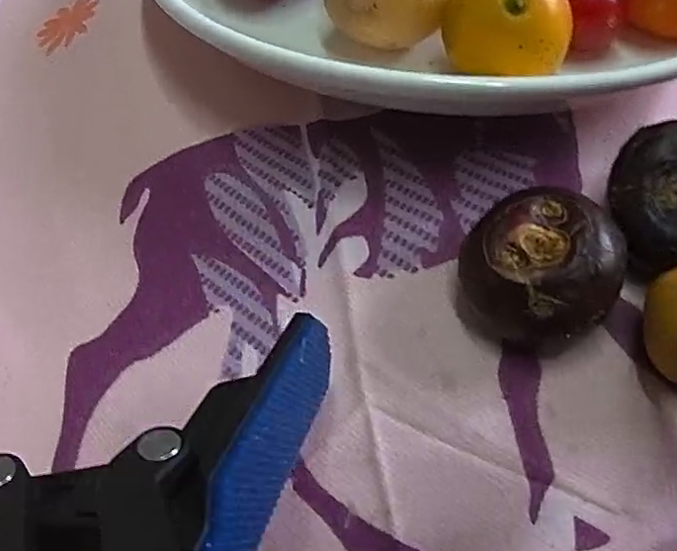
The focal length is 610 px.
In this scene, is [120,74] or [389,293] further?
[120,74]

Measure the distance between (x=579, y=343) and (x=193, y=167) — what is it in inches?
4.67

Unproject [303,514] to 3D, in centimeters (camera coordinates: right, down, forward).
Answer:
(-1.0, 5.3, 12.8)

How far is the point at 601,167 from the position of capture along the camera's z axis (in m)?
0.162

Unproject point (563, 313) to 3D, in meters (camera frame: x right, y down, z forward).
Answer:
(0.048, 0.009, 0.125)

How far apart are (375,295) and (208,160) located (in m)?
0.066

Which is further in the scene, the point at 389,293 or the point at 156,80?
the point at 156,80

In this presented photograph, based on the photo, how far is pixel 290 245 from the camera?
0.163m

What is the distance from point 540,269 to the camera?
0.418 feet

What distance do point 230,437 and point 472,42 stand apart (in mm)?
113

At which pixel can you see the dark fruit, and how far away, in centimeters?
(543,264), 12.8 centimeters

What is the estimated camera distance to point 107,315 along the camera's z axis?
158mm

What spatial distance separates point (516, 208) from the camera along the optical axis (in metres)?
0.136

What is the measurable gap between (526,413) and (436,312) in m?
0.033

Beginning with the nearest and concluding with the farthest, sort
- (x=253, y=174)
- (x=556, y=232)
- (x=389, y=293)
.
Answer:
(x=556, y=232)
(x=389, y=293)
(x=253, y=174)

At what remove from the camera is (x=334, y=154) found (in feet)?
0.573

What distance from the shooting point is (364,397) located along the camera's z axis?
14.0 cm

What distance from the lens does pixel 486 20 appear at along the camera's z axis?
0.141m
